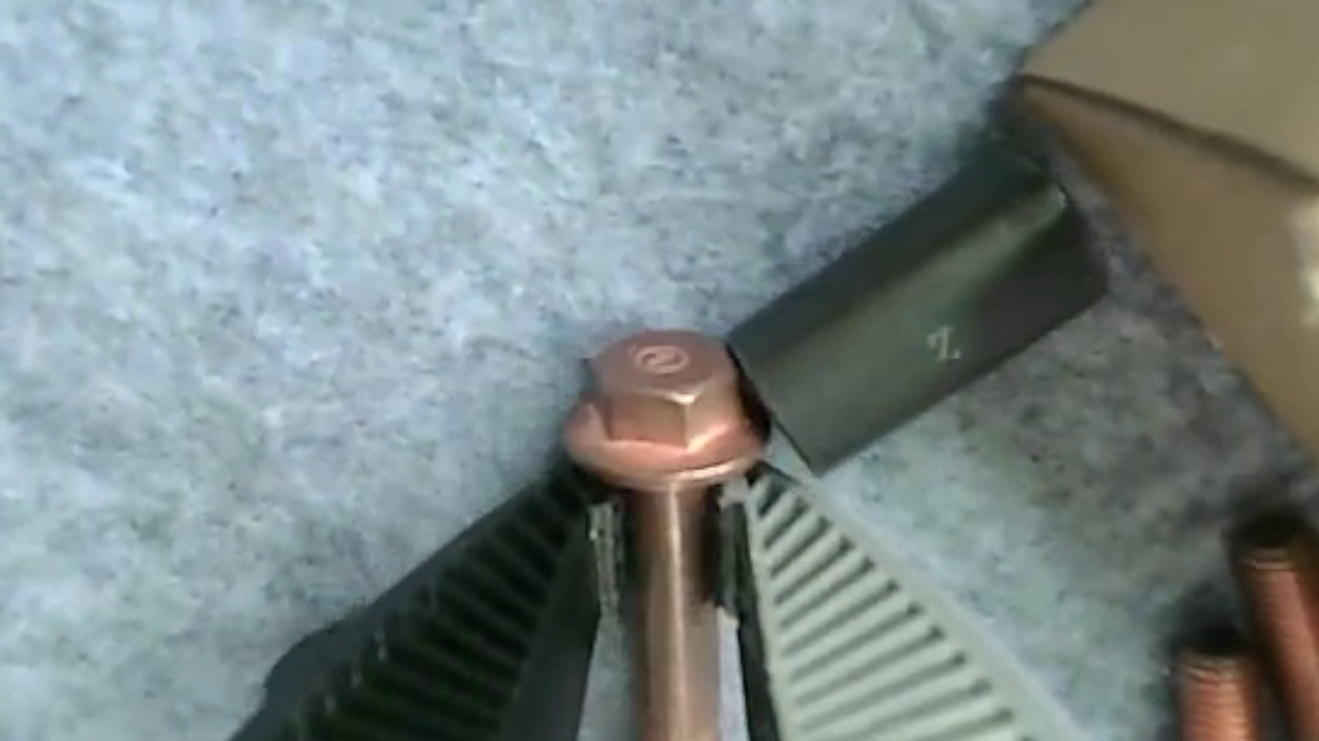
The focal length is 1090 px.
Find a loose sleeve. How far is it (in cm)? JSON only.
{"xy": [918, 323], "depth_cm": 10.5}
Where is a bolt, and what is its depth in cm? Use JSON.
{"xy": [676, 710], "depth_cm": 11.8}
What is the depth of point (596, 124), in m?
0.109
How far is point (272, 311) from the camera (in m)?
0.112
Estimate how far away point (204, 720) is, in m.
0.126
